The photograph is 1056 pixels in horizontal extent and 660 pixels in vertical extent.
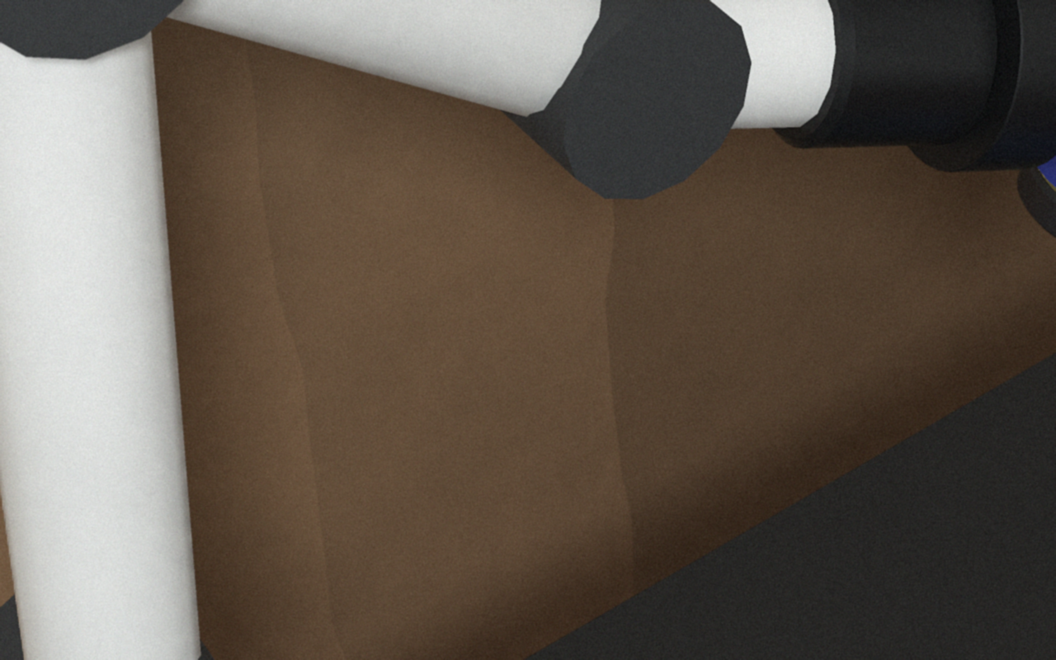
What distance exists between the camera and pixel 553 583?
138.9cm

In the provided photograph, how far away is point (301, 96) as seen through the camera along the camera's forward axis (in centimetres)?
109.9

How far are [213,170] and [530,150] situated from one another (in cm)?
18.0

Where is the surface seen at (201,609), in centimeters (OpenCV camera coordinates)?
(-16.2, 13.9, 123.0)

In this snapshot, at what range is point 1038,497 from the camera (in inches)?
40.11

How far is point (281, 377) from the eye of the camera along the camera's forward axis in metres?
1.181

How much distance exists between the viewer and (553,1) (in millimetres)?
697

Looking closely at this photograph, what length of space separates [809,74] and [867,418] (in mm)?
749

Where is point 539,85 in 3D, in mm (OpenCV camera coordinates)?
(3, -70, 710)

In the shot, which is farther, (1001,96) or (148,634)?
(1001,96)

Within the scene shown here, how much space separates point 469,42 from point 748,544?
386mm

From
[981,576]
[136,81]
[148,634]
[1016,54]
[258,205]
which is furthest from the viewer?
[258,205]

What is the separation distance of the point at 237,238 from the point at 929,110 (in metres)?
0.429

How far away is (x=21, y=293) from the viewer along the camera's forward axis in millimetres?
623

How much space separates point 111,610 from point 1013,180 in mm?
878

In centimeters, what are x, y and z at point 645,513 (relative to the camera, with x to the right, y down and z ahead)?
(6.7, 10.4, 140.6)

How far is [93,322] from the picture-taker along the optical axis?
0.629 meters

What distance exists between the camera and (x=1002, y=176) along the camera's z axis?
144.4cm

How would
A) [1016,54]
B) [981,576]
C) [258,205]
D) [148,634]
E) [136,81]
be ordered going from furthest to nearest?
[258,205] > [981,576] > [1016,54] > [148,634] > [136,81]

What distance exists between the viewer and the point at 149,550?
26.88 inches

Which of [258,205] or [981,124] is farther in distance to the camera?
[258,205]

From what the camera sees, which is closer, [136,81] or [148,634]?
[136,81]

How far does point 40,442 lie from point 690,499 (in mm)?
807
